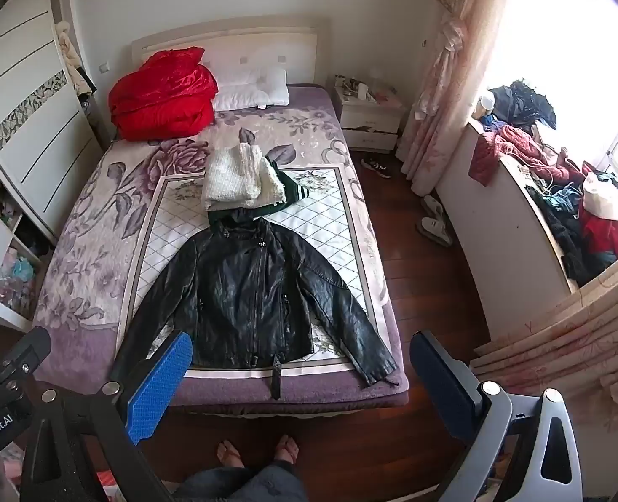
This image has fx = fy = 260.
From the camera's viewpoint, the farther of the surface at (129, 195) and the surface at (225, 333) is the surface at (129, 195).
In terms of distance to the camera, between the surface at (325, 50) and the surface at (265, 460) the larger belongs to the surface at (325, 50).
The distance from the surface at (325, 50) to the surface at (129, 195) is 1.439 m.
Relative to the camera, the surface at (274, 92) sits at a depth of 1.317 m.
The nearer to the camera, of the surface at (112, 224) and the surface at (340, 71), is the surface at (112, 224).
Taking depth into account, the surface at (225, 333) and the surface at (274, 92) are 1.306 m apart.
